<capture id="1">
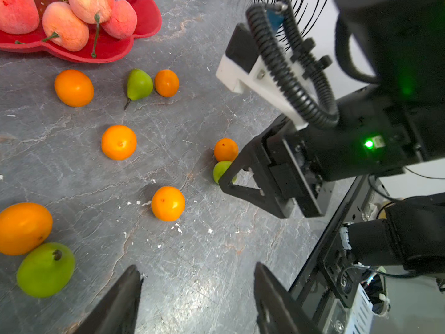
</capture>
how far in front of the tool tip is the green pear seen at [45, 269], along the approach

about 26 mm

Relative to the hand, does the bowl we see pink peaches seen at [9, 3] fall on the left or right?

left

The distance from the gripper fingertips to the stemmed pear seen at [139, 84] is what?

about 202 mm

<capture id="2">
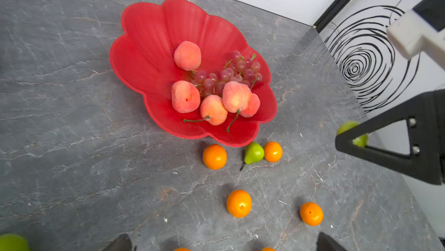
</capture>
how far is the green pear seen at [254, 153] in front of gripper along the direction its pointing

about 184 mm

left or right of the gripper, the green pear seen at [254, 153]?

right

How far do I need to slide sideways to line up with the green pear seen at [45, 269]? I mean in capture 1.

left: 96 mm

